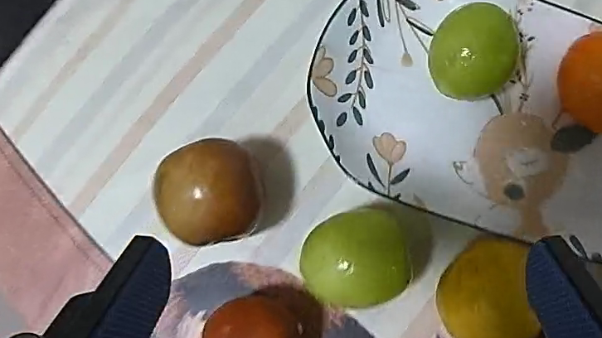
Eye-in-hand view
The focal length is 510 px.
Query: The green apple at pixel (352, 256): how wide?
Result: 5.8 centimeters
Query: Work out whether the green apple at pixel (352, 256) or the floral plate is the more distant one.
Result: the floral plate
